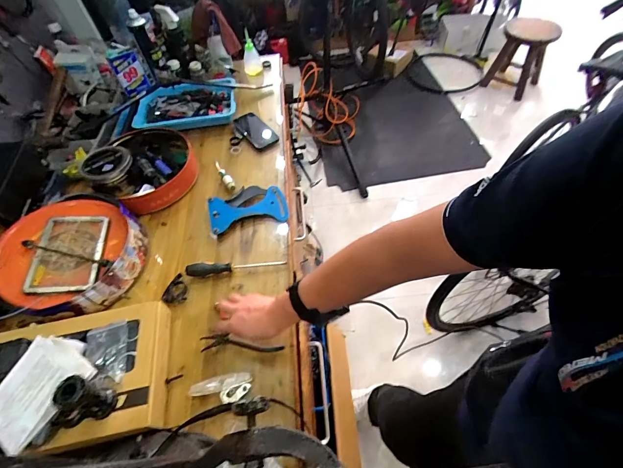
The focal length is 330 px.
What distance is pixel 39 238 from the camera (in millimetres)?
712

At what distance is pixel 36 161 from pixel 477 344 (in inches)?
63.45

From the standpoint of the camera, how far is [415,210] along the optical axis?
1995 mm

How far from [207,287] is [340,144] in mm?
1727

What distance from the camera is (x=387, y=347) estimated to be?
1343 mm

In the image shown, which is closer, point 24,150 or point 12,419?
point 12,419

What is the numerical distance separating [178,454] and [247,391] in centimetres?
13.5

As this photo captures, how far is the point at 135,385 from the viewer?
566 mm

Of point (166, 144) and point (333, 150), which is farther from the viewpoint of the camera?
point (333, 150)

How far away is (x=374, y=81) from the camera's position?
2.62 meters

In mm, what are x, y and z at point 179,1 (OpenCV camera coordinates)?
(-456, -804, 1131)

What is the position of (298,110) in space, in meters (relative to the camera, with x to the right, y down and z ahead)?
(-0.091, -0.834, 2.203)

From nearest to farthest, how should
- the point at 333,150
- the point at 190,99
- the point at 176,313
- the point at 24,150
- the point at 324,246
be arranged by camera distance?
the point at 176,313 < the point at 24,150 < the point at 190,99 < the point at 324,246 < the point at 333,150

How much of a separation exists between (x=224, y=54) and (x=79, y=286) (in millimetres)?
959

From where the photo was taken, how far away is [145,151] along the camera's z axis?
0.93 metres

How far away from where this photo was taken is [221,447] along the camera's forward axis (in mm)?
253

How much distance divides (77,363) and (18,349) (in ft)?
0.44

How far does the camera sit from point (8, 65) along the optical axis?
90.9cm

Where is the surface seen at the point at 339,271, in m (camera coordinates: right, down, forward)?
(0.039, 0.053, 0.460)

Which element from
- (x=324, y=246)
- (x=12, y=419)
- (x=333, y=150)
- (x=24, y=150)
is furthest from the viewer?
(x=333, y=150)

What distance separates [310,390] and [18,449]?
456 millimetres

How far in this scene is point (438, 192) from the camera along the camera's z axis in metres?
1.99
